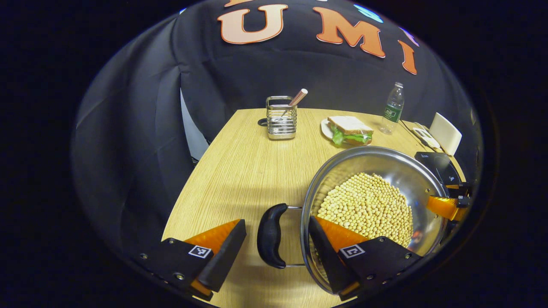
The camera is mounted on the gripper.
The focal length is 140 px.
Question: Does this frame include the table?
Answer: yes

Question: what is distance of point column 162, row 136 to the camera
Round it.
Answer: 43 cm

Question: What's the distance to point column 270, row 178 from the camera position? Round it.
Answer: 23 cm

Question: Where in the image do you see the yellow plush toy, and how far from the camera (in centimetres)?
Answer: no yellow plush toy visible

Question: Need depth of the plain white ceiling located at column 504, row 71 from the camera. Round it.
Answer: not in this picture

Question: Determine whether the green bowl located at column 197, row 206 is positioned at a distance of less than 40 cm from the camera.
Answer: not in frame

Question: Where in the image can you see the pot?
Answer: column 372, row 171

